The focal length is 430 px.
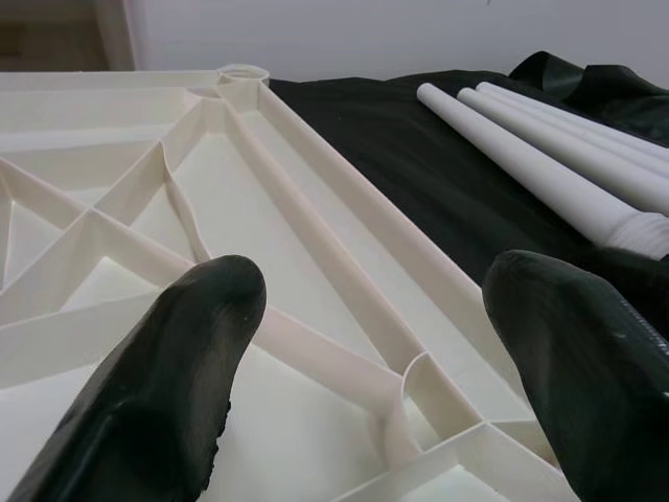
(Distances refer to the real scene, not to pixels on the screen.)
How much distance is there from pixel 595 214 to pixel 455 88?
362mm

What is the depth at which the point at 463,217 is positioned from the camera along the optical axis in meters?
0.333

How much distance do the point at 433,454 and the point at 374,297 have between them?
3.25 inches

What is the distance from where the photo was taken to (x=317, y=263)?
0.243 metres

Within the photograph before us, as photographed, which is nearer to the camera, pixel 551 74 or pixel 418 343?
pixel 418 343

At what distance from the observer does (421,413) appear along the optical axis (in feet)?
0.534

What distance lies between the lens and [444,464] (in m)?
0.137

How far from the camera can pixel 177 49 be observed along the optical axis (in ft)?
1.714

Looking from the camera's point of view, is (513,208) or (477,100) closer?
(513,208)

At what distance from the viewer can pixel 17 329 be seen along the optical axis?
167 millimetres

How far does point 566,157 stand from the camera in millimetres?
453

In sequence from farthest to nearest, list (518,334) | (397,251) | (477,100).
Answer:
1. (477,100)
2. (397,251)
3. (518,334)

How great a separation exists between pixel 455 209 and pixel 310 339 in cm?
20.9

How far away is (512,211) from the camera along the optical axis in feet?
1.157

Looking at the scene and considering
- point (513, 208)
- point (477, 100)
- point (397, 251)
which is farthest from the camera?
point (477, 100)

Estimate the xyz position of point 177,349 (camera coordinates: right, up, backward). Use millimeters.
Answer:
(-25, -15, -64)

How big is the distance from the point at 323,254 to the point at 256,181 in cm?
10.6

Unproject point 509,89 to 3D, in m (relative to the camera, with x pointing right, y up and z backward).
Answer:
(0.260, 0.249, -0.653)

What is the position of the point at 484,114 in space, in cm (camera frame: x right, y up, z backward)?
(18.8, 17.9, -55.7)

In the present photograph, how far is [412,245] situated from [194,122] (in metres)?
0.234

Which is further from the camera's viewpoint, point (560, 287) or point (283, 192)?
point (283, 192)

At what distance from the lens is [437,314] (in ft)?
0.713

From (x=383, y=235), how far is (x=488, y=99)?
0.396m
